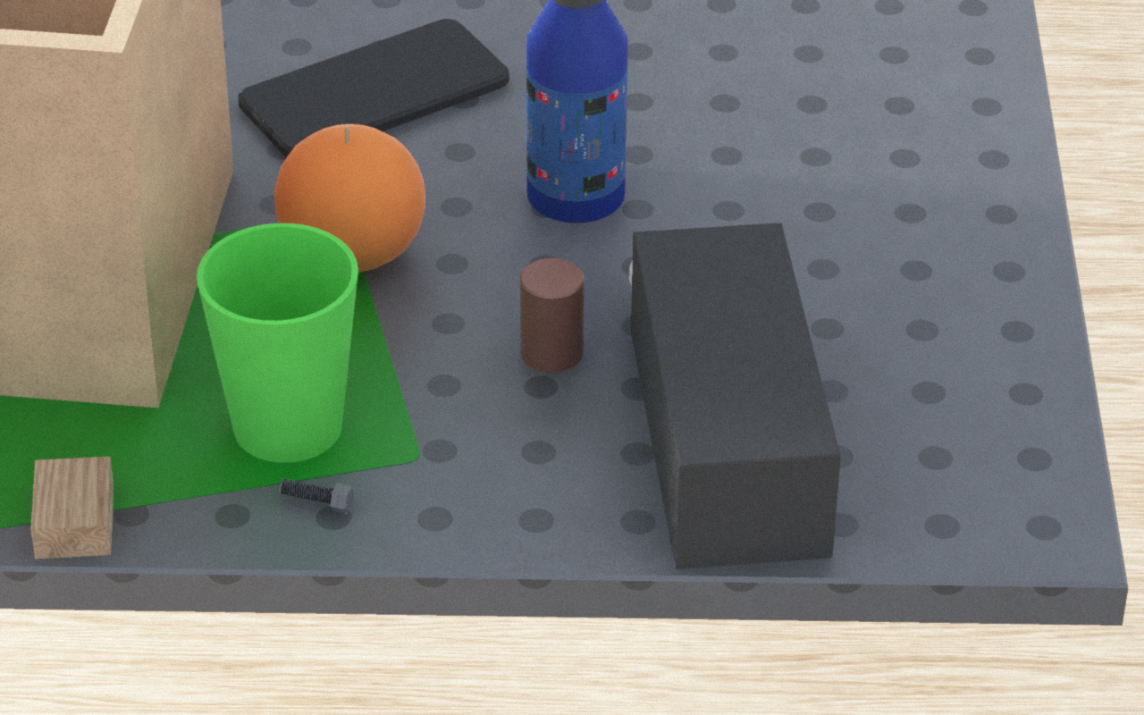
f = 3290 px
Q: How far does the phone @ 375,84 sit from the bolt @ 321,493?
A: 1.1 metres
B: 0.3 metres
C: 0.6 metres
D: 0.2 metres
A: B
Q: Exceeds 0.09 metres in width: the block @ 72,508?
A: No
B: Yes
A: A
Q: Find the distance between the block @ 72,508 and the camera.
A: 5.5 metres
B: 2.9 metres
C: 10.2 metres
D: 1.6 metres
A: D
